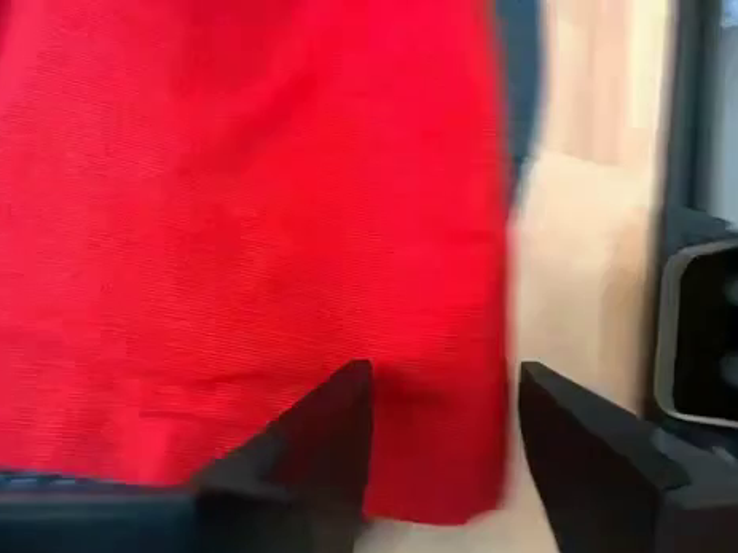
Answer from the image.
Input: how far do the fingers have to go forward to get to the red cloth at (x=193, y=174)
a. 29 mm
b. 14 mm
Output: b. 14 mm
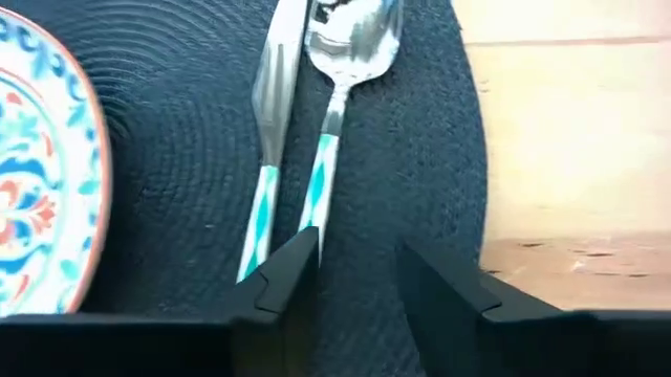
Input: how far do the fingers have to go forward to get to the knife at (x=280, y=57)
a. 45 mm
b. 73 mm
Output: b. 73 mm
